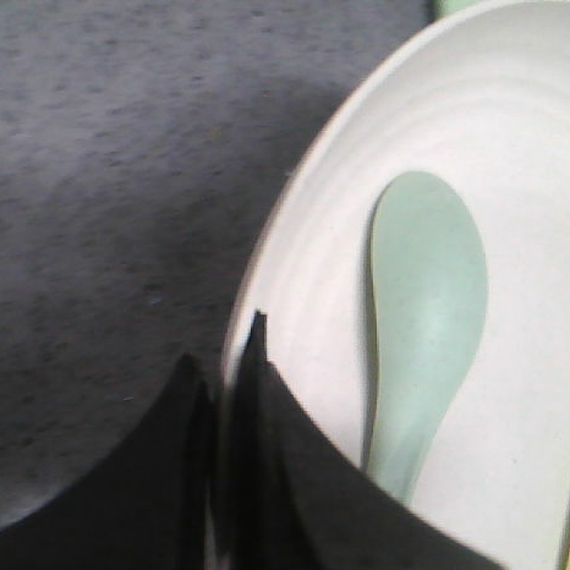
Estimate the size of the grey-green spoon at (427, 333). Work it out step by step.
Actual span: about 8.3 cm
Edges: (425, 453), (430, 174)
Span in the image = sqrt((430 - 425)^2 + (453 - 174)^2) = 279 px
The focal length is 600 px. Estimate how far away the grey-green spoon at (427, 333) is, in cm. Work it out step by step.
Depth = focal length * actual span / span in the image = 600 * 8.3 / 279 = 17.8 cm
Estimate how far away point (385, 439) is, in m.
0.18
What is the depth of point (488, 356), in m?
0.19
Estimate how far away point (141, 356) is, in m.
0.23
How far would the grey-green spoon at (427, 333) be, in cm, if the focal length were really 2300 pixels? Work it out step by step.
Depth = focal length * actual span / span in the image = 2300 * 8.3 / 279 = 68.4 cm
